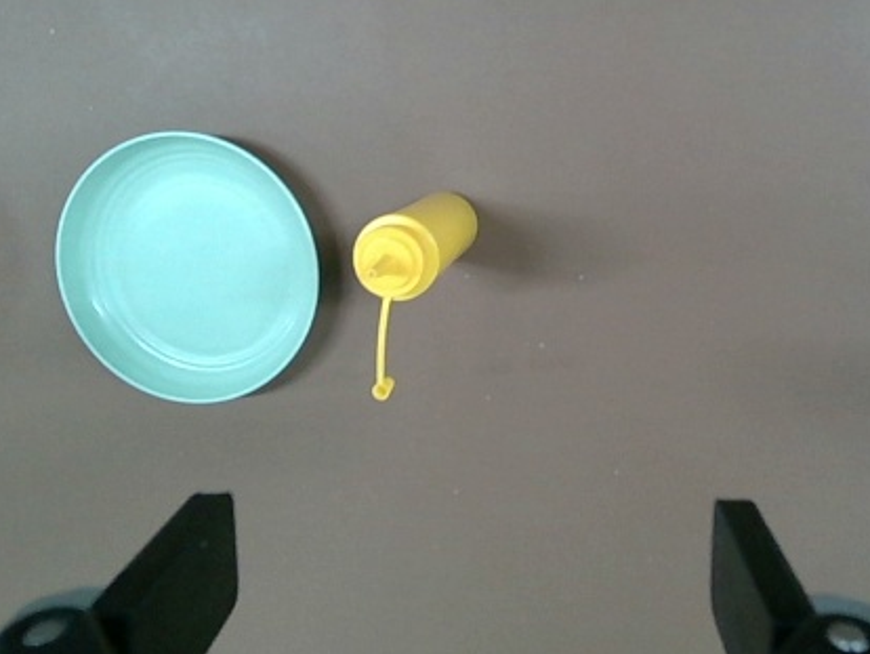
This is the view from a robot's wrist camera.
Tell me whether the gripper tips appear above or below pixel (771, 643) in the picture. Above.
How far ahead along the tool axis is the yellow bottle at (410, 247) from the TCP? Roughly 273 millimetres.
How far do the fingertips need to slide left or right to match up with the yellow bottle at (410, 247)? Left: 52 millimetres.
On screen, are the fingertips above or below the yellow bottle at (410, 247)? Below.
